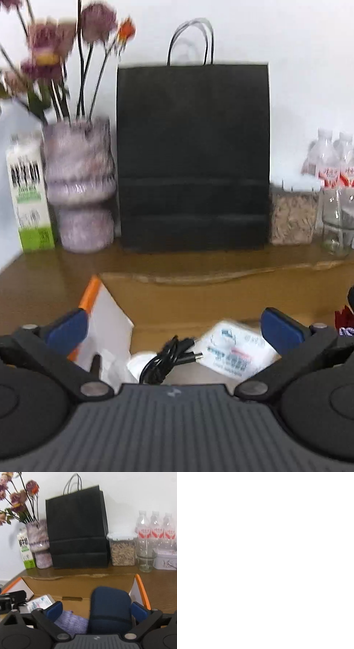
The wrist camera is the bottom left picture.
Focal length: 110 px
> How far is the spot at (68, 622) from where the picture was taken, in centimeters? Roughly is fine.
Close to 14 centimeters.
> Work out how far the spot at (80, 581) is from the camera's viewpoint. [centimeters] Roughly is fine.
That's 27 centimeters.
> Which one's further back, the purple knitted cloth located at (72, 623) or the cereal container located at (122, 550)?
Farther: the cereal container
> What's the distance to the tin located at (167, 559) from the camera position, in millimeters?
About 360 millimeters.
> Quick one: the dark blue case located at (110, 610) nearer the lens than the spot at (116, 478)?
Yes
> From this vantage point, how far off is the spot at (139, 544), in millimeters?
Maybe 400 millimeters.
